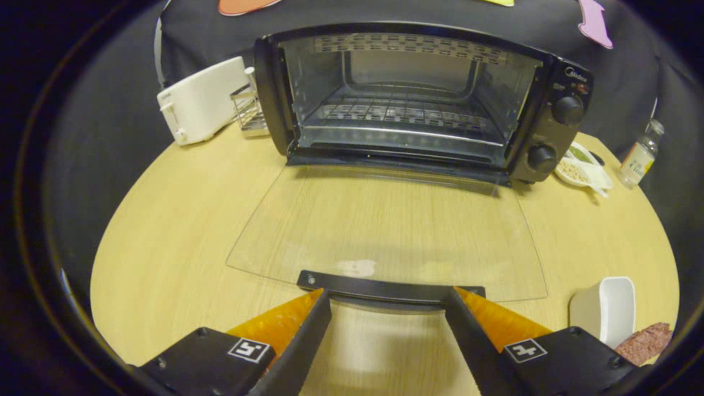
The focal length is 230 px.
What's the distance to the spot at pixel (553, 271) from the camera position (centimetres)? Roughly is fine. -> Looks like 16 cm.
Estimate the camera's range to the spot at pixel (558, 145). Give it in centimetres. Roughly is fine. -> Around 17 cm.
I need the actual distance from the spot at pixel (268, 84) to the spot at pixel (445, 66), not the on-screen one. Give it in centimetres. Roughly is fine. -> My estimate is 32 cm.
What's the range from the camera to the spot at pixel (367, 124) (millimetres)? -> The depth is 285 mm.
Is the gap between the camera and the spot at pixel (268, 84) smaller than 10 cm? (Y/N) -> N
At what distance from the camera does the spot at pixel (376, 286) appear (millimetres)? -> Looks like 168 mm.
